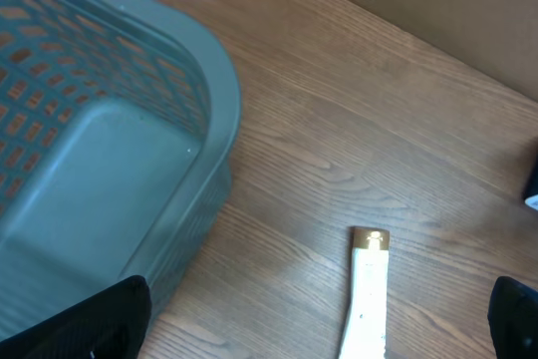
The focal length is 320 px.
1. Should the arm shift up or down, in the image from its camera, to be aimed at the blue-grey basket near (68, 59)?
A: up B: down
A: up
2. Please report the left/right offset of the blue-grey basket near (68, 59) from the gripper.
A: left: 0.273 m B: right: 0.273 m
A: left: 0.273 m
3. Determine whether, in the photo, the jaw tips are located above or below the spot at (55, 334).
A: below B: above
B: above
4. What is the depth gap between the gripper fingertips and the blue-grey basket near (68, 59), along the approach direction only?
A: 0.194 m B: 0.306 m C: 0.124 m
B: 0.306 m
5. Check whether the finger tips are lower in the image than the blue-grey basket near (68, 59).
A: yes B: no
A: yes
